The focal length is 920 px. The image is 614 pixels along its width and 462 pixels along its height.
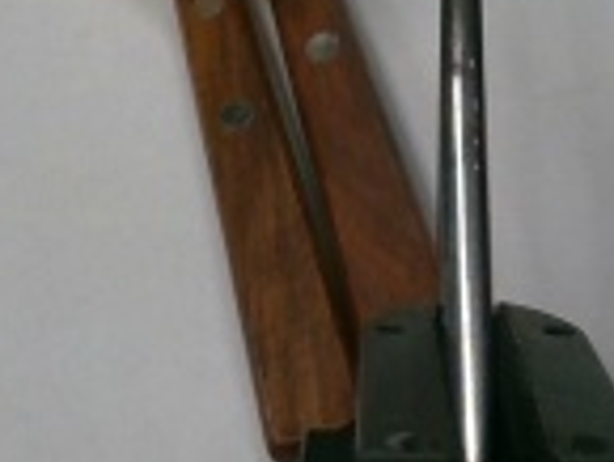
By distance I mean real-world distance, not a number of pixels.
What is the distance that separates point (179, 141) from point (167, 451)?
5.9cm

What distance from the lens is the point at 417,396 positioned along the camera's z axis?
3.21 inches

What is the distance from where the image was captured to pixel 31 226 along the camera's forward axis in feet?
0.555

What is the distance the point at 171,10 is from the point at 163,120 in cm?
2.7

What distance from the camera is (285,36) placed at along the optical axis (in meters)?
0.169

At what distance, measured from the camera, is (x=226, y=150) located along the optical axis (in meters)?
0.158

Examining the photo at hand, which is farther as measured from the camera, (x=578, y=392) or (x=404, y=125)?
(x=404, y=125)

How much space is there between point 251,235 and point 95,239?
0.033m

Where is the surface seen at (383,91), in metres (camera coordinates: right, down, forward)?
(0.014, -0.025, 0.169)

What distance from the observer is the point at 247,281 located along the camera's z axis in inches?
5.66

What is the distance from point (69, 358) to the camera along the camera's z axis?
0.503 feet

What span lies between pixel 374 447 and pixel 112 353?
0.087 metres

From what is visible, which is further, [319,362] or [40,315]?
[40,315]

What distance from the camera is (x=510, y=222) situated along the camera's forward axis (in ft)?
0.492

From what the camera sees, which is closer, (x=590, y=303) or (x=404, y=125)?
(x=590, y=303)

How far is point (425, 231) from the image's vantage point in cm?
14.3

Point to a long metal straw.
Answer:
[459, 74]

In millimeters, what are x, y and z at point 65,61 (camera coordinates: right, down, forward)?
(-47, -33, 189)
